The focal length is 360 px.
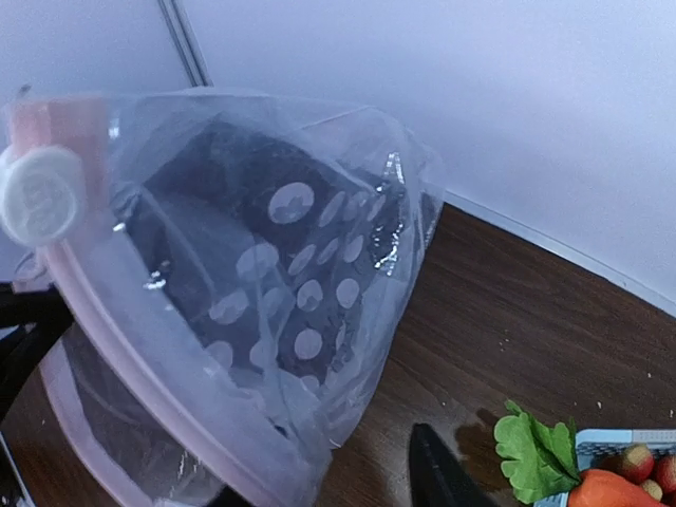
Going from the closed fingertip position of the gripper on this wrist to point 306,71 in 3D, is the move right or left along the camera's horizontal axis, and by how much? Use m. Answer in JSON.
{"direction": "left", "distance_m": 0.056}

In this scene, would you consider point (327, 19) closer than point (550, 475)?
No

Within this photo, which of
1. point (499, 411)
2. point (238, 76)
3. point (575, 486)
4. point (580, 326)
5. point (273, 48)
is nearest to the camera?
point (575, 486)

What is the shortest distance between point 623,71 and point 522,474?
1.166ft

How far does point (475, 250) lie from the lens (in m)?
0.430

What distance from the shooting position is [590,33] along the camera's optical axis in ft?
0.757

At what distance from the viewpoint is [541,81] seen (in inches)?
11.87

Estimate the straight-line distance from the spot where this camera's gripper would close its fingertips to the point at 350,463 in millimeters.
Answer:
266

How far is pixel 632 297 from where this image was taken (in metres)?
0.358

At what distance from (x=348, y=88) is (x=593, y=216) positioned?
36.8cm

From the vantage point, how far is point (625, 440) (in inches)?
8.11

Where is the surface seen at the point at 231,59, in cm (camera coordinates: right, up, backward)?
(-19.8, 34.0, -55.5)

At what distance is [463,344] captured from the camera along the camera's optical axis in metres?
0.365

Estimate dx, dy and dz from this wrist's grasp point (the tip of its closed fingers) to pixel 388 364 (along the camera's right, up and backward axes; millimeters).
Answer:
(46, -66, -273)

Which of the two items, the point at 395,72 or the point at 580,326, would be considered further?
the point at 395,72

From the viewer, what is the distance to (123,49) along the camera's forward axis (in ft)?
1.580

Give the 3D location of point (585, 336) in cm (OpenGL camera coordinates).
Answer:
(28.3, -10.0, -34.5)

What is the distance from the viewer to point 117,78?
503 mm

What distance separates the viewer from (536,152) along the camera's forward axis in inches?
14.38

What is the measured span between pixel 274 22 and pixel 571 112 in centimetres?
41.4

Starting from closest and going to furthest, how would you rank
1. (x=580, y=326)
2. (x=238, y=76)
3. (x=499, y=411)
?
(x=499, y=411)
(x=580, y=326)
(x=238, y=76)

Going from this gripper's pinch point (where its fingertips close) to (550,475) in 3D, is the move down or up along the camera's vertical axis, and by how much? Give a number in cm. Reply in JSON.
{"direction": "down", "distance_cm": 11.4}

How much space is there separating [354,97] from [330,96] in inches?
1.79

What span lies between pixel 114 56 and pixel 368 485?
2.399ft

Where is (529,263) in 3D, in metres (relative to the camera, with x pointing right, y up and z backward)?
(0.234, -0.016, -0.408)

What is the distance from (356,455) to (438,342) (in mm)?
148

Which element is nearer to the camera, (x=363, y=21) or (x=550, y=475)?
(x=550, y=475)
